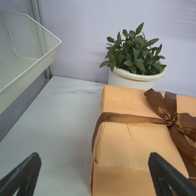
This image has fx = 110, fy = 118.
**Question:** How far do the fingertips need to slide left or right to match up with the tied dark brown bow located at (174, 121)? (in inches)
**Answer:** Right by 4.6 inches

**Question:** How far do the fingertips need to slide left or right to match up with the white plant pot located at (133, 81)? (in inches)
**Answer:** Right by 3.6 inches

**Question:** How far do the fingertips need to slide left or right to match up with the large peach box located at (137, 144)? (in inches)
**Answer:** Right by 2.1 inches

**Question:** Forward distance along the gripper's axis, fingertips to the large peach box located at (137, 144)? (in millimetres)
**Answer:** About 38 millimetres

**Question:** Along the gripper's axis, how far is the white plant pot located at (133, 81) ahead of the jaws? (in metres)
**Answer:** About 0.197 metres

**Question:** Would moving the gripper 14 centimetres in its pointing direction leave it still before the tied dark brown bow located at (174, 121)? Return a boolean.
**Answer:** False

